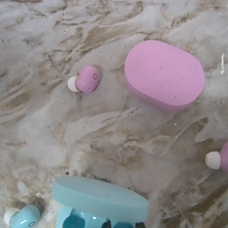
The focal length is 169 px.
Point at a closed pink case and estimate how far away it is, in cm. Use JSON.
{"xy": [165, 74], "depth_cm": 11.8}
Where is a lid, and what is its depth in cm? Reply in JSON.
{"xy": [100, 199], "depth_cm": 8.5}
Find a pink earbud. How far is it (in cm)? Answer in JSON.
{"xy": [87, 78], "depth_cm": 13.6}
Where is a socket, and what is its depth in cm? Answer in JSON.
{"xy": [72, 225], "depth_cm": 11.8}
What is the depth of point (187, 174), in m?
0.134
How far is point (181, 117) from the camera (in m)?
0.140
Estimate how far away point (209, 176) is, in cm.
13.2
